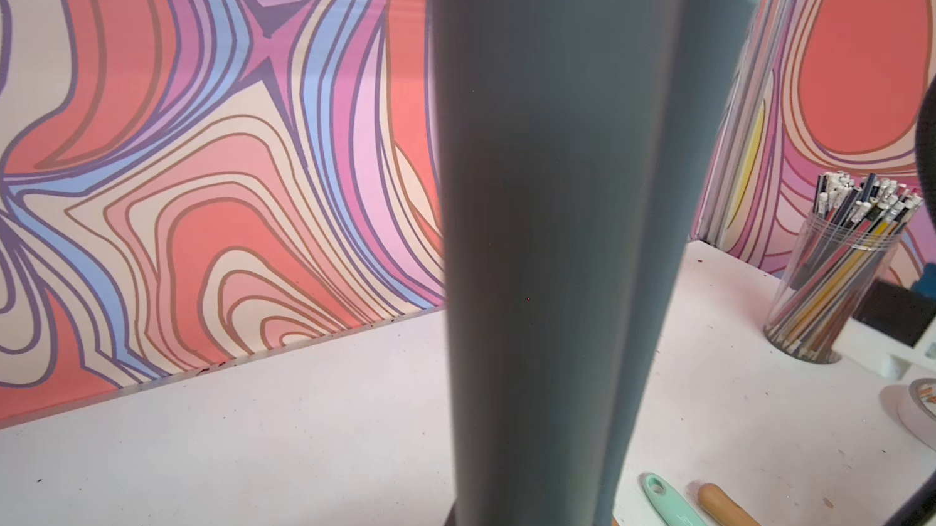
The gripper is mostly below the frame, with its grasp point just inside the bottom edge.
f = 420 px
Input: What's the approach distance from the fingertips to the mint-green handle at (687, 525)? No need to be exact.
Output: Approximately 0.14 m
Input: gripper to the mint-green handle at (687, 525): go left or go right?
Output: Right
